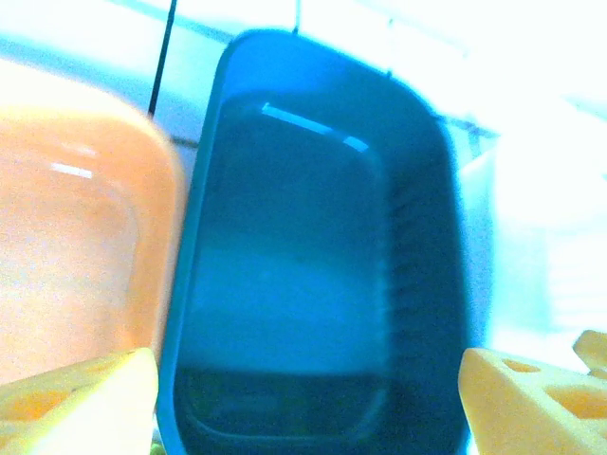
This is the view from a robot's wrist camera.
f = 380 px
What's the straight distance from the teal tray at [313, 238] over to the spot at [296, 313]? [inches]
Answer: 2.1
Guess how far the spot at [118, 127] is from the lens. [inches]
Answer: 6.8
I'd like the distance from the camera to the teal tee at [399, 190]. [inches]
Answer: not in this picture
